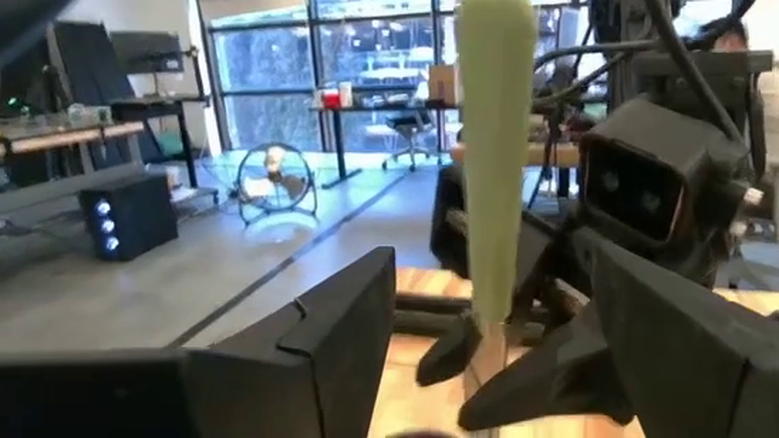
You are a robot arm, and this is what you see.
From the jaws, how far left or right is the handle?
0.2 cm to the left

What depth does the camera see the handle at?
9.9 cm

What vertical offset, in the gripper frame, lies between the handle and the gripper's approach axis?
3.1 cm up

